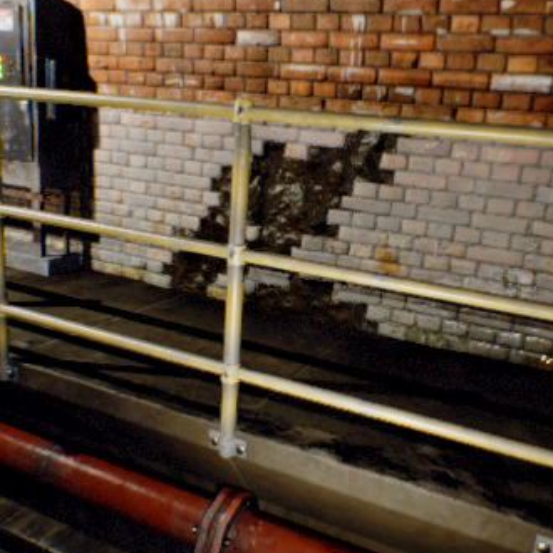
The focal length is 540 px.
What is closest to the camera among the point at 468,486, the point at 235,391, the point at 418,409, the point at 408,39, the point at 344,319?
the point at 468,486

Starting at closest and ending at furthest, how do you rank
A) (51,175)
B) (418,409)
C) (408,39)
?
1. (418,409)
2. (408,39)
3. (51,175)

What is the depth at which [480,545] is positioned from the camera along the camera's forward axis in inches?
71.2

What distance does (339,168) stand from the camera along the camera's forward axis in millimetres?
3189

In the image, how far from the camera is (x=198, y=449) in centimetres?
234

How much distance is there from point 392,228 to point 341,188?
0.40 meters

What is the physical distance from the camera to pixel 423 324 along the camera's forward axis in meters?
3.15

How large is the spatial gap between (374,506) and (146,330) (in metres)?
1.71

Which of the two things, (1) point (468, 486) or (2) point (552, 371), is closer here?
(1) point (468, 486)

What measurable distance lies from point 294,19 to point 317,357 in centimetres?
196

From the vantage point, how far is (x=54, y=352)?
2842mm

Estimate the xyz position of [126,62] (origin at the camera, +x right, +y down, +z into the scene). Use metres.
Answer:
(-0.99, -1.46, 3.77)

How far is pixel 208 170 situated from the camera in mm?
3640

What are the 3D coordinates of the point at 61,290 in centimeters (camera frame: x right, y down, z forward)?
(-140, 8, 382)

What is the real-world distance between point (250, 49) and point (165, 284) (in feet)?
5.67

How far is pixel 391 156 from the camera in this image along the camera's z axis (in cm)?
300

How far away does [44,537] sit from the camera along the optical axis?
2.85m

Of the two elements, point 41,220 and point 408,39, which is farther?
point 408,39

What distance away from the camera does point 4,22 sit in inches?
150

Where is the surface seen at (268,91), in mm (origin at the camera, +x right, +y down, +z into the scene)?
(-28, -1149, 3304)

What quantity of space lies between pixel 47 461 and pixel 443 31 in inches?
116

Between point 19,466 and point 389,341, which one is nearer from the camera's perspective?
point 19,466

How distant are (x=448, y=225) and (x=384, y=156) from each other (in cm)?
54
